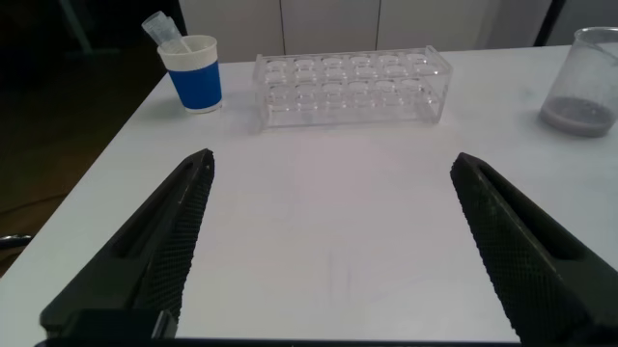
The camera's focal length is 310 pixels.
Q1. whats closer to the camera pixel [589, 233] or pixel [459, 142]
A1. Pixel [589, 233]

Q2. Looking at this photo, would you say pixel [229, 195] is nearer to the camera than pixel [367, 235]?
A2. Nope

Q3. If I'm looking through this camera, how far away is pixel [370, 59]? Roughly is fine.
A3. Approx. 0.41 m

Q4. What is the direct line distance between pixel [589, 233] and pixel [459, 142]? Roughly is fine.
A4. Approx. 0.15 m

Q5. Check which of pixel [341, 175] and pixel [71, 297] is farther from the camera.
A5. Pixel [341, 175]

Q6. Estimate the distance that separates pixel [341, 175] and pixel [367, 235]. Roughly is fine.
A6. Approx. 0.08 m

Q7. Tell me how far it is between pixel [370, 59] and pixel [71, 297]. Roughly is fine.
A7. Approx. 0.41 m

